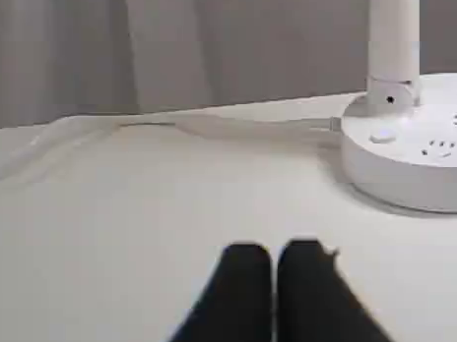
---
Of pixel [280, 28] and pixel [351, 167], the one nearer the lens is pixel [351, 167].
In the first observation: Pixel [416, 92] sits 58.3 centimetres from the camera.
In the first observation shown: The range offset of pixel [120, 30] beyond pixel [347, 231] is 95.0 centimetres.
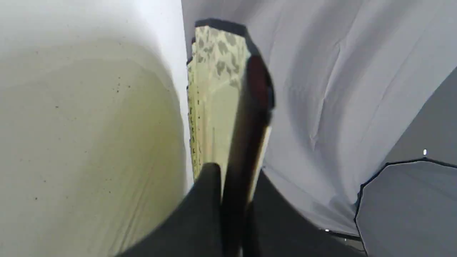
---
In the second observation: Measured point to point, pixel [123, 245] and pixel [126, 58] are 16.7 centimetres apart.
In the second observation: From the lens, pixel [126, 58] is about 24.2 centimetres away.
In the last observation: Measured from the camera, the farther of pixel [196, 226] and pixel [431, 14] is pixel [431, 14].
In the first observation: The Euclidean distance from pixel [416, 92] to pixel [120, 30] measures 97.0 centimetres.
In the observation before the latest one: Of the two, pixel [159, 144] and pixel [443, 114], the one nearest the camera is pixel [443, 114].
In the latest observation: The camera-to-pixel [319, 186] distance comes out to 201.6 centimetres.
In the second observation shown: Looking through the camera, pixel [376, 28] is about 122.8 centimetres away.
